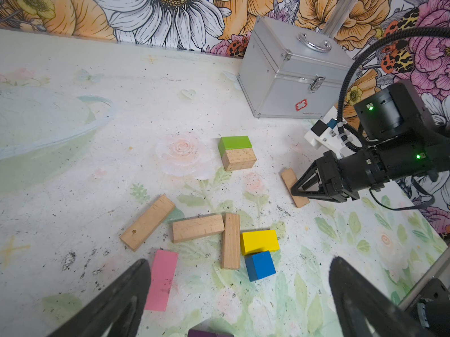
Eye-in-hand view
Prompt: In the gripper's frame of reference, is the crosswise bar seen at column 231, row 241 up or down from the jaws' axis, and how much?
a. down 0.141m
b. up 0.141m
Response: a.

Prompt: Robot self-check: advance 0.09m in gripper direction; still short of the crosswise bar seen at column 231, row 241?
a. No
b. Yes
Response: b.

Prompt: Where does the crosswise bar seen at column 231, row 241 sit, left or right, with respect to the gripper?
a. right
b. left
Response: b.

